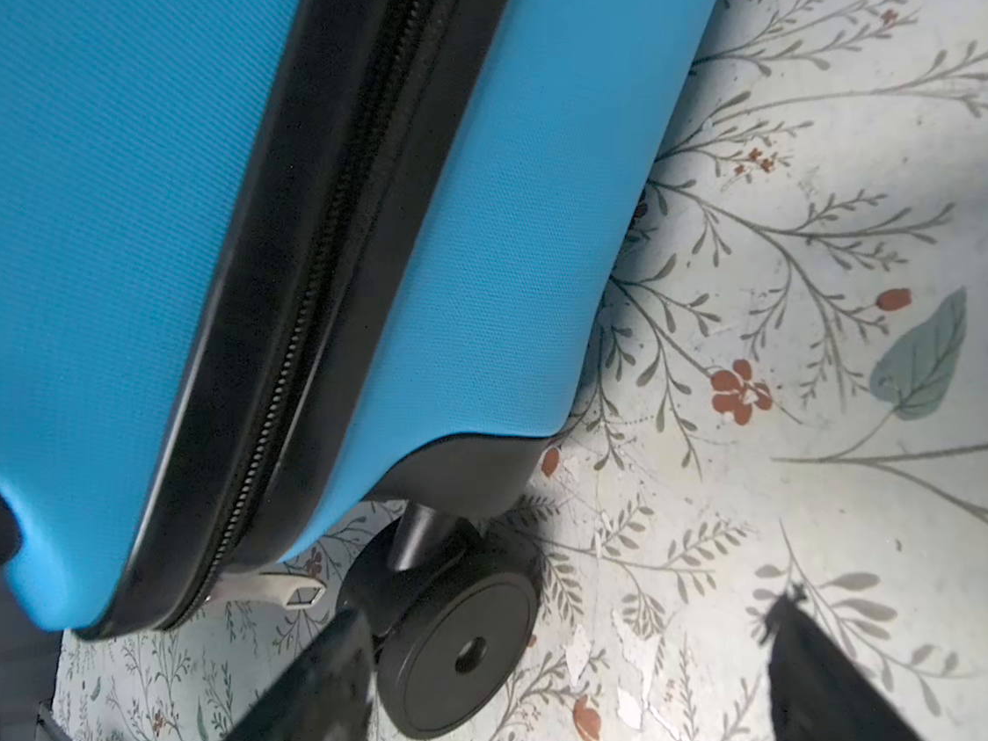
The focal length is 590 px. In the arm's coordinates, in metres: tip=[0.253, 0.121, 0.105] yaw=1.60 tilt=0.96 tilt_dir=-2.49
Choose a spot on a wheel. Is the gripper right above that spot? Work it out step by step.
Wheel: at (454, 645)
Where the gripper would land: (782, 568)
Error right in the picture ≈ -0.094 m
Error up in the picture ≈ -0.024 m
Picture right, in the arm's axes = (cos(yaw), sin(yaw)) = (cos(1.60), sin(1.60)) = (-0.029, 1.000)
Picture up, in the arm's axes = (-sin(yaw), cos(yaw)) = (-1.000, -0.029)
Move = error right · picture right + error up · picture up = -0.094 · (-0.029, 1.000) + (-0.024) · (-1.000, -0.029) = (0.027, -0.093) m
Goal = tip + move = (0.253, 0.121) + (0.027, -0.093) = (0.280, 0.028) m
Length of the move = √(0.027² + (-0.093)²) = 0.097 m
Lined up (within 0.02 m)? 0.097 ≥ 0.02, so no
